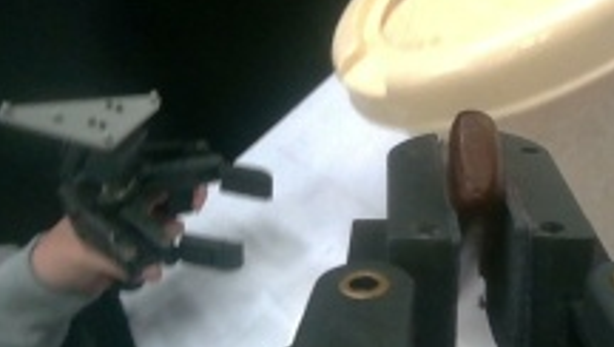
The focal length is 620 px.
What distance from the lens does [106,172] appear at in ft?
1.437

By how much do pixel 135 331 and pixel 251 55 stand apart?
0.861m

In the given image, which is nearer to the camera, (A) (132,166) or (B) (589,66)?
(B) (589,66)

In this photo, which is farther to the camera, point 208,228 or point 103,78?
point 103,78

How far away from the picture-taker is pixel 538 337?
0.250 ft

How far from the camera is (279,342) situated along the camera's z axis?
1.372 feet

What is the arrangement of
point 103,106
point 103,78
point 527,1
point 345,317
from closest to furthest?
1. point 345,317
2. point 527,1
3. point 103,106
4. point 103,78

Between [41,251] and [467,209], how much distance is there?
0.449 m

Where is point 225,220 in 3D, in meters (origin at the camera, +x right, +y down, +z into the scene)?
(-0.071, 0.042, 0.589)

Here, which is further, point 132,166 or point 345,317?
point 132,166

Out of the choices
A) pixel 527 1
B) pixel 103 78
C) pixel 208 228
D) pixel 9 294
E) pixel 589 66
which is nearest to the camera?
pixel 589 66

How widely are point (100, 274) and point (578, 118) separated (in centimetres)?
37.4

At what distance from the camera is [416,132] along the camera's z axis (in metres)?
0.237

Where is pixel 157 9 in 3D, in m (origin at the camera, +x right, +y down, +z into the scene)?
(-0.277, -0.312, 1.221)

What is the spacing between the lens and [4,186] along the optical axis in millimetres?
1209

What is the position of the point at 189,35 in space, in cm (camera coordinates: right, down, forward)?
(-22.5, -27.2, 125.7)

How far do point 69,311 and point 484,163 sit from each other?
473 millimetres

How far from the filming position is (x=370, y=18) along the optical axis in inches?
11.86

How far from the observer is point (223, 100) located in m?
1.316

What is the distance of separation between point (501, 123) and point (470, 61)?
30 millimetres

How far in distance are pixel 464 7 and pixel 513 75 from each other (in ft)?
0.342

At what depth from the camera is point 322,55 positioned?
137.4 centimetres

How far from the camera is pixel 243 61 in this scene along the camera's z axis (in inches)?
51.60
